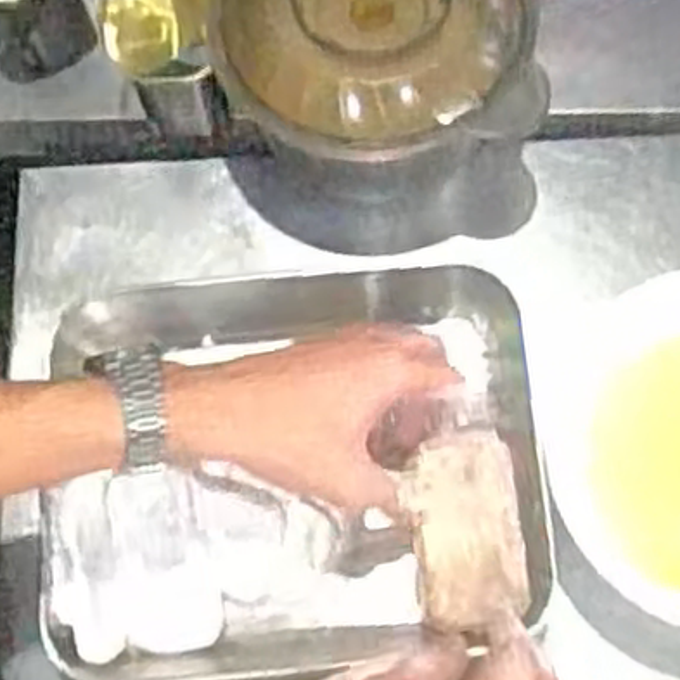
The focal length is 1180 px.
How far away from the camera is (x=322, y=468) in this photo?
54.2 cm

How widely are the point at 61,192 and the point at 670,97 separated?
0.383 meters

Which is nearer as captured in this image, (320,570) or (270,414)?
(270,414)

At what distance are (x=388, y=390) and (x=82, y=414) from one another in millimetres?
139

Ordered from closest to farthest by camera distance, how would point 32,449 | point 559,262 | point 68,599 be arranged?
point 32,449, point 68,599, point 559,262

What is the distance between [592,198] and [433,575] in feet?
0.839

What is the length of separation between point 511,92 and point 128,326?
9.65 inches

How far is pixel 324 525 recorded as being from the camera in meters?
0.641

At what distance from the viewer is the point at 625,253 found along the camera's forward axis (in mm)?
704

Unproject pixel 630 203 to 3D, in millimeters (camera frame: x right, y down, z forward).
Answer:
(178, -83, 712)

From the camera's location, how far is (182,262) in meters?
0.704

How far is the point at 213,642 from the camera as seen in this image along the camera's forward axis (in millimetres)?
617

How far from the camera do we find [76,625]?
0.605 m

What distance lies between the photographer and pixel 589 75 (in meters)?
0.723

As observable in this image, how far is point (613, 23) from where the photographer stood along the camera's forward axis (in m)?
0.729

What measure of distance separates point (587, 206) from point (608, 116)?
6.1 cm

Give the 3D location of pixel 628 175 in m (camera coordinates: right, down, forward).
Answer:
(0.178, -0.101, 0.715)

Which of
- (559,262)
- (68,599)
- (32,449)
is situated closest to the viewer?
(32,449)

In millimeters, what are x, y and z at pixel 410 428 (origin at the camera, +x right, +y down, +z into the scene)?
(37, 45, 610)

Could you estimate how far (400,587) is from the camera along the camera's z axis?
629mm

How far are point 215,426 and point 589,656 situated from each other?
24.3 centimetres

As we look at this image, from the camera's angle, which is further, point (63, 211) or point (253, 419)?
point (63, 211)

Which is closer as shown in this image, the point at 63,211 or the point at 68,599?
the point at 68,599
